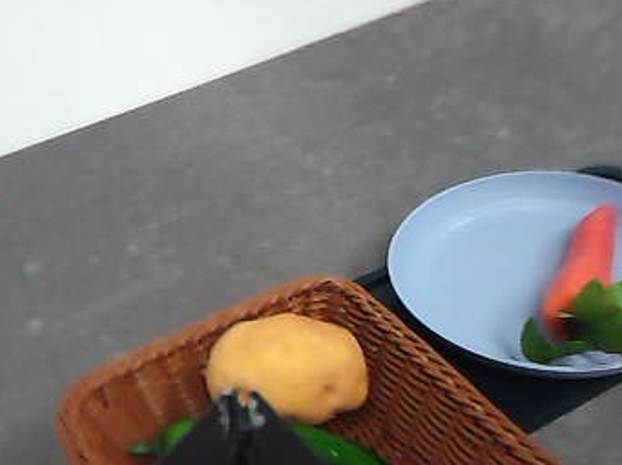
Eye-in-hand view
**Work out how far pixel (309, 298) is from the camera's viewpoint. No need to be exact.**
51 cm

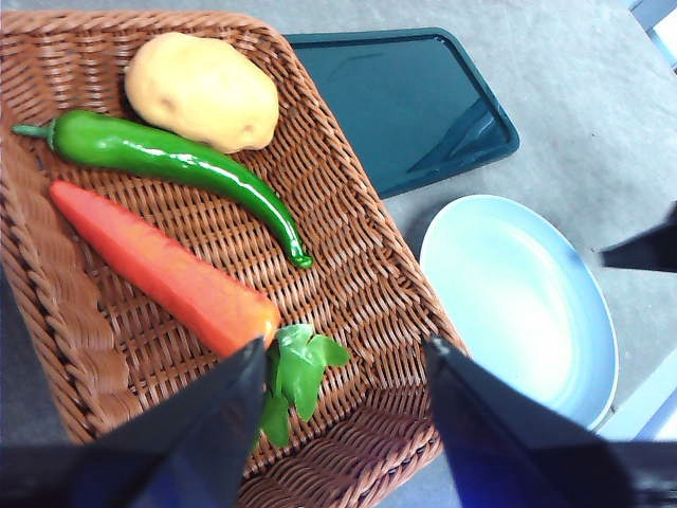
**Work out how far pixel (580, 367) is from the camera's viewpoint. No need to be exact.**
41 cm

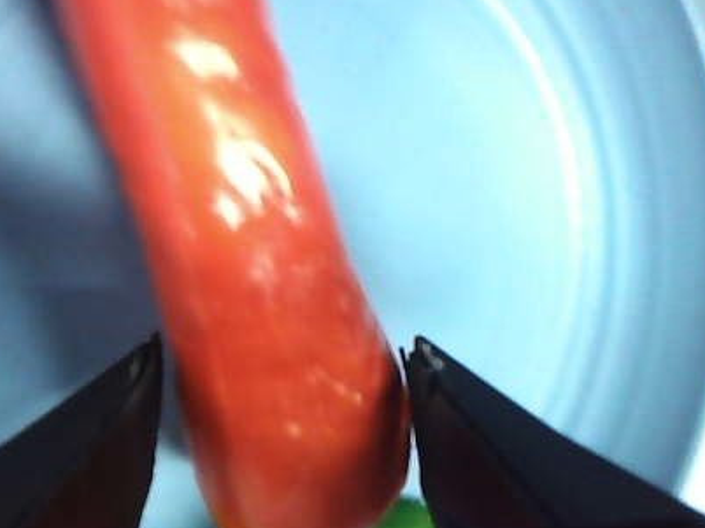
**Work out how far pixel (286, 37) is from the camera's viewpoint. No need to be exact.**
17 cm

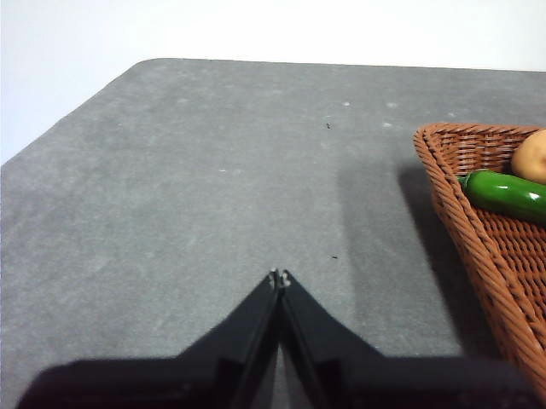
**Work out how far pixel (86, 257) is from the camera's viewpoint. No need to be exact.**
30 cm

